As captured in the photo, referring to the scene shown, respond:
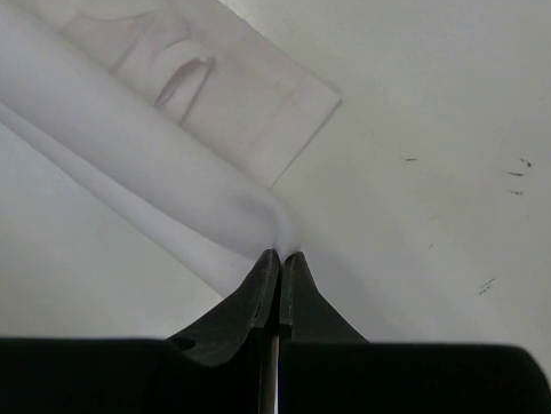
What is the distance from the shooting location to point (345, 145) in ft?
1.026

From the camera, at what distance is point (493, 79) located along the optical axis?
30.5 cm

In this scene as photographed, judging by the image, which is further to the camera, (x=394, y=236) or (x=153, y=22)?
(x=394, y=236)

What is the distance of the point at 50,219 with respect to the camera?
320mm

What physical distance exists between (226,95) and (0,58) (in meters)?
0.128

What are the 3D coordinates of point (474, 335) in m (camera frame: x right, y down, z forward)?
(0.158, 0.102, 0.347)

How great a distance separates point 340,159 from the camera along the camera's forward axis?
0.315m

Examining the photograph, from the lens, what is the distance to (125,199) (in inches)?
9.53

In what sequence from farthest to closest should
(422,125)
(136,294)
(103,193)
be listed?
(136,294) → (422,125) → (103,193)

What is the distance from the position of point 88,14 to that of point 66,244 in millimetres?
155

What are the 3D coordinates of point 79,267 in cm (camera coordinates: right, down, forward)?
(-14.0, 4.3, 32.8)

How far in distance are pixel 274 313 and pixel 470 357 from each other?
0.069m

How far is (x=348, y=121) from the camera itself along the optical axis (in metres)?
0.309

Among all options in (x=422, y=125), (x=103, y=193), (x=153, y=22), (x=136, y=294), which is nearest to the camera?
(x=103, y=193)

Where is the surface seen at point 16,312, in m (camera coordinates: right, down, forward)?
(-0.187, 0.077, 0.334)

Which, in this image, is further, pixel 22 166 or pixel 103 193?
pixel 22 166

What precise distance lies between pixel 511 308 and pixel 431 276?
73mm

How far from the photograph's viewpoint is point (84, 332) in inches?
13.34

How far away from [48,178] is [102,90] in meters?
0.111

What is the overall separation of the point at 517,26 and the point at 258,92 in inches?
7.27

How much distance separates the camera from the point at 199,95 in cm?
30.3

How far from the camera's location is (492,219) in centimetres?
32.7

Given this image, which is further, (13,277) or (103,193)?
(13,277)
